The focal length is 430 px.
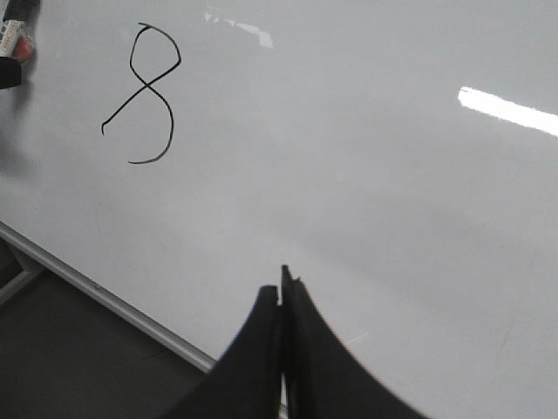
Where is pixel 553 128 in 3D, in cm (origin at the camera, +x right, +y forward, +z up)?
(17.1, 26.7, 4.4)

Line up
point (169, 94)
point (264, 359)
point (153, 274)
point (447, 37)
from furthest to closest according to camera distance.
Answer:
point (153, 274) → point (169, 94) → point (447, 37) → point (264, 359)

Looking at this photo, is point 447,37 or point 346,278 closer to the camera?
point 447,37

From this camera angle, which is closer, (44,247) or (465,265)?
(465,265)

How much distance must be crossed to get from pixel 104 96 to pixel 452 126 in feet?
1.039

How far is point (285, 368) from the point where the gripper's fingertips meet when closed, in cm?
2.6

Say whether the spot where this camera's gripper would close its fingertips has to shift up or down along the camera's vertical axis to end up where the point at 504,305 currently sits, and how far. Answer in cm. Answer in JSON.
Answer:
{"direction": "down", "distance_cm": 3.9}

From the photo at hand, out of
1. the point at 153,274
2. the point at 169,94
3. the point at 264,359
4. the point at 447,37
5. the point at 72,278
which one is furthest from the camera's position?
the point at 72,278

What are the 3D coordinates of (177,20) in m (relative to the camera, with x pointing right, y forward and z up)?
(-0.085, 0.372, 0.154)

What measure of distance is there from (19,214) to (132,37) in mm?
256

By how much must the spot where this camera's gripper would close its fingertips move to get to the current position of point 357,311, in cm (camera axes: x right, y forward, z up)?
(6.1, 22.2, -5.6)

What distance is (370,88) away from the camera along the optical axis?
0.311 meters

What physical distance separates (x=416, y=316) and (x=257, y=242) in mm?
139

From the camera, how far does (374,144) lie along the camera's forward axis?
1.034 feet

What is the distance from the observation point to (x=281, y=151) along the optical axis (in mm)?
348

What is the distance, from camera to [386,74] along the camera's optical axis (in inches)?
12.00

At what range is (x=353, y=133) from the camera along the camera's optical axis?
321 millimetres

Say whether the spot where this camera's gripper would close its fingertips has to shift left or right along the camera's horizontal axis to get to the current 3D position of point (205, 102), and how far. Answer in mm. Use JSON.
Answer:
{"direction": "left", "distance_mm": 64}

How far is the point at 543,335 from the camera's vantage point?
28.5 centimetres

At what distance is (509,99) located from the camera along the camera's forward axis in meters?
0.275

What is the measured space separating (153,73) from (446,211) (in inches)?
10.88

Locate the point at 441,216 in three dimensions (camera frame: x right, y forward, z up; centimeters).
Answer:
(11.6, 30.2, -1.2)

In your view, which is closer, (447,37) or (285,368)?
(285,368)

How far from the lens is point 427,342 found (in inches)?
12.54

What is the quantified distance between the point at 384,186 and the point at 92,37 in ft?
1.015

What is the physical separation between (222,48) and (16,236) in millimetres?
351

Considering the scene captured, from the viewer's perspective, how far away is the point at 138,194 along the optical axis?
1.374ft
